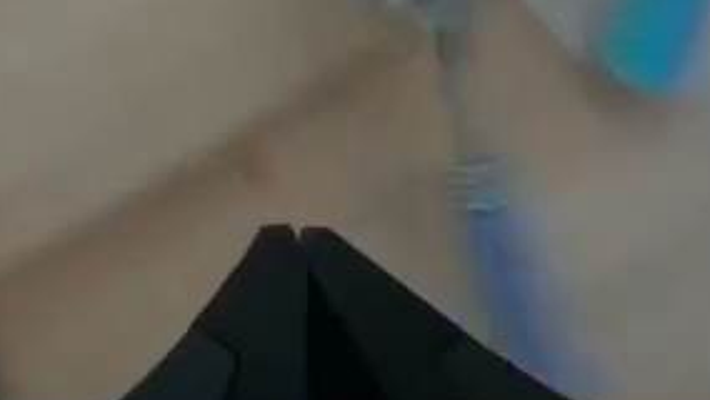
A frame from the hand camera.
Q1. How far is pixel (56, 73) from me, looking through this camera?
A1. 173 millimetres

Q2. What's the depth to the pale blue handle at (513, 278)?
A2. 178 millimetres

Q3. Find the real distance, not the image one, between pixel (296, 28) and the pale blue handle at (513, 278).
A3. 71 millimetres

Q4. I'm wondering how far pixel (56, 73) is from pixel (236, 351).
A4. 125 millimetres

Q5. Say the depth of pixel (288, 186).
A5. 175 millimetres

Q6. distance pixel (598, 123) and pixel (38, 213)
A6. 123 millimetres

